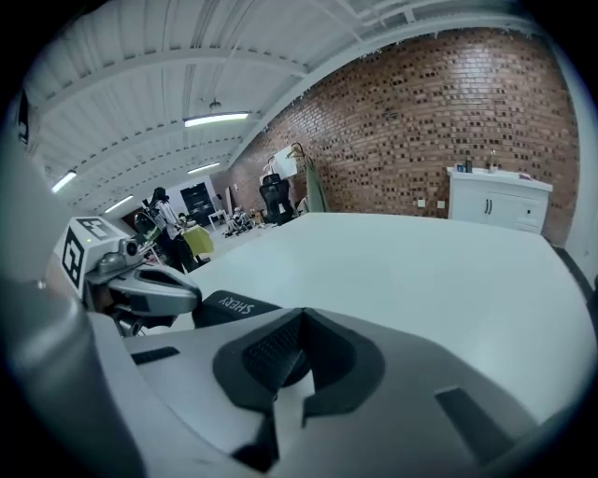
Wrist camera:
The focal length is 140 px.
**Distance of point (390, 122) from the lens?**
approximately 1.23 m

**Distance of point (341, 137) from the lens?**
approximately 1.78 m

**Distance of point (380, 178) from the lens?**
approximately 1.68 m

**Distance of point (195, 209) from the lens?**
approximately 5.15 m

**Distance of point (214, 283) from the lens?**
approximately 0.32 m

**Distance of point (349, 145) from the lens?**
approximately 1.75 m

